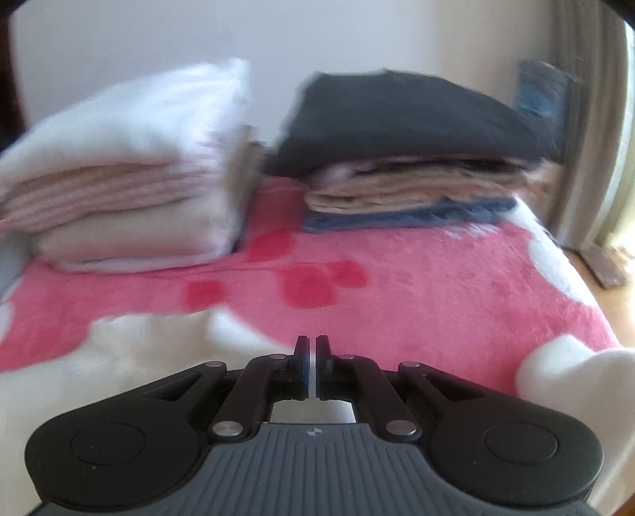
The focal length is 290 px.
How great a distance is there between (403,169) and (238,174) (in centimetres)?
16.1

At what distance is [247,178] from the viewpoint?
0.305 m

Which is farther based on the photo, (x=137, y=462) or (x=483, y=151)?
(x=483, y=151)

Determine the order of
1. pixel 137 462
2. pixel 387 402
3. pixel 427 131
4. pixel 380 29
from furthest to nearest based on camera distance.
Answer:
pixel 380 29, pixel 427 131, pixel 387 402, pixel 137 462

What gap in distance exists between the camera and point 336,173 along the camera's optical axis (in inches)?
9.24

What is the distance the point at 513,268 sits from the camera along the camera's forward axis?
8.22 inches

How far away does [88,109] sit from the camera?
0.462 feet

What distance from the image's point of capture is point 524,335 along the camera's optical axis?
0.532 feet

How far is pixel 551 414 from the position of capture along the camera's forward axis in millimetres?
50

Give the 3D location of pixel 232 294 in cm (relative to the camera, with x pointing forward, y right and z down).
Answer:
(21.4, -6.2, 1.6)

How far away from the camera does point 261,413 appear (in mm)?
67

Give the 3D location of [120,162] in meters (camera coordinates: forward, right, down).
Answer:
(0.171, -0.142, -0.080)

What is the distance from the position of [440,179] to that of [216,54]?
1.038 meters

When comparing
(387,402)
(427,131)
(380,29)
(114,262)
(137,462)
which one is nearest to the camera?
(137,462)

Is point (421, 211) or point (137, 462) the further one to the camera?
point (421, 211)

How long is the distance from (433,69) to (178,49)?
963mm

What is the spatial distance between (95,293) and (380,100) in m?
0.309

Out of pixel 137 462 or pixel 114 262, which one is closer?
pixel 137 462

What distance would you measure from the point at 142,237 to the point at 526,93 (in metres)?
1.263

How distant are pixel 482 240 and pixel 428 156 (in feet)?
0.296

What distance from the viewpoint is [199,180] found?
21.5 centimetres

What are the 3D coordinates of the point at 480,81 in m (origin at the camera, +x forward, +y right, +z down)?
(0.866, 0.659, -0.766)

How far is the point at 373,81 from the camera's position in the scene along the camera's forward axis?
10.35 inches
